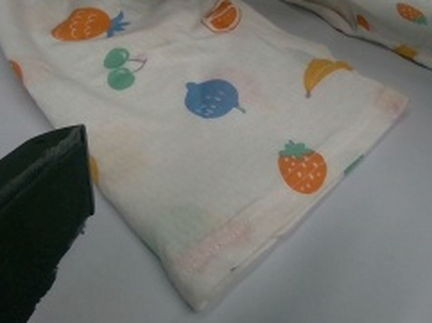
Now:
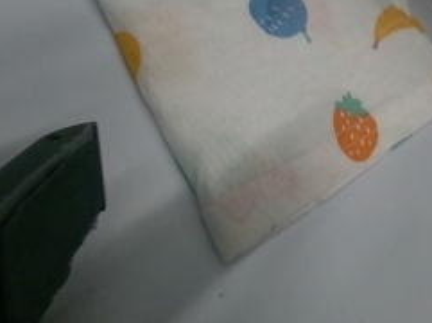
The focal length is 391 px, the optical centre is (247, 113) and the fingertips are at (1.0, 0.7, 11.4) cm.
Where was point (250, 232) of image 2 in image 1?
[209, 278]
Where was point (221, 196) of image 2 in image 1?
[179, 255]
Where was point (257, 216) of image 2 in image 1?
[215, 263]
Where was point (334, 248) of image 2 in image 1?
[306, 276]
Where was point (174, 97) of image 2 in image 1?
[130, 190]
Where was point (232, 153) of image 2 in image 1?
[187, 218]
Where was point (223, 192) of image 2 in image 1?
[180, 252]
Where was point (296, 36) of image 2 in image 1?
[231, 112]
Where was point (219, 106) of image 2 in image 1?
[170, 185]
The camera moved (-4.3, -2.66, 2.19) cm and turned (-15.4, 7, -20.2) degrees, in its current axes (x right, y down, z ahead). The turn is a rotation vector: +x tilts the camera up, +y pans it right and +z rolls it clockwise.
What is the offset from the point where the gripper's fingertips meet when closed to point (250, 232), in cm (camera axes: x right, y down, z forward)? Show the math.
Same point in image 1: (209, 278)
Lens distortion: small
Without the rotation = (209, 278) rotated by (15.4, -7, 20.2) degrees = (130, 139)
Shift in x = 130 - 250 = -120 px
Pixels from centre = 130 - 247 = -117 px
Depth = (focal length * move right - pixels from centre * move ahead) / shift = (391 * (-4.3) - (-117) * 2.19) / (-120) = (-1681.3 - (-256.23)) / (-120) = -1425.07 / (-120) = 11.9 cm
Right of the camera = (x - centre x) * depth / focal length = (250 - 247) * 11.9 / 391 = 0.1 cm
Down from the camera = (y - centre y) * depth / focal length = (232 - 113) * 11.9 / 391 = 3.6 cm
Offset = (right, down, depth) - fingertips = (0.1, 3.6, 11.9) - (1.0, 0.7, 11.4) = (-0.9, 2.9, 0.5) cm
Is that point where the fingertips would close? no
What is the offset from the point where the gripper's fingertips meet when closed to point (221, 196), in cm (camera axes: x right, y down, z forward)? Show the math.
Same point in image 1: (179, 255)
Lens distortion: small
Without the rotation = (179, 255) rotated by (15.4, -7, 20.2) degrees = (107, 110)
Shift in x = 107 - 221 = -114 px
Pixels from centre = 107 - 247 = -140 px
Depth = (focal length * move right - pixels from centre * move ahead) / shift = (391 * (-4.3) - (-140) * 2.19) / (-114) = (-1681.3 - (-306.6)) / (-114) = -1374.7 / (-114) = 12.1 cm
Right of the camera = (x - centre x) * depth / focal length = (221 - 247) * 12.1 / 391 = -0.8 cm
Down from the camera = (y - centre y) * depth / focal length = (196 - 113) * 12.1 / 391 = 2.6 cm
Offset = (right, down, depth) - fingertips = (-0.8, 2.6, 12.1) - (1.0, 0.7, 11.4) = (-1.8, 1.9, 0.7) cm
Is that point where the fingertips would close? no
